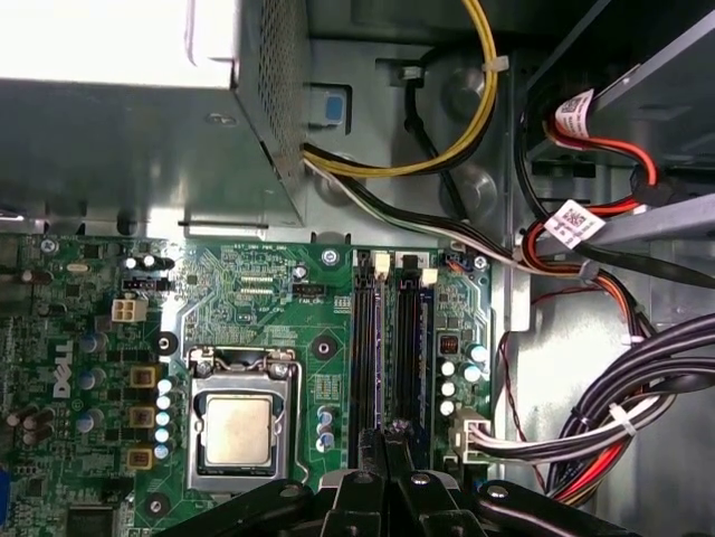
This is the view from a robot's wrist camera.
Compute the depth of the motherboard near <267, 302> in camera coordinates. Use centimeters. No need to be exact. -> 21 centimeters
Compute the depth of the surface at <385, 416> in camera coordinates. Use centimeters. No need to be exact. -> 20 centimeters
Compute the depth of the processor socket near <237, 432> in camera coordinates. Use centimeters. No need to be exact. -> 20 centimeters
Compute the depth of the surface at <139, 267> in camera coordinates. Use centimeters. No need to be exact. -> 21 centimeters
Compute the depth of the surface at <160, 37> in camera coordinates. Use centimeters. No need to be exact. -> 7 centimeters
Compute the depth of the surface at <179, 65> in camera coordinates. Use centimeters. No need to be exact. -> 7 centimeters
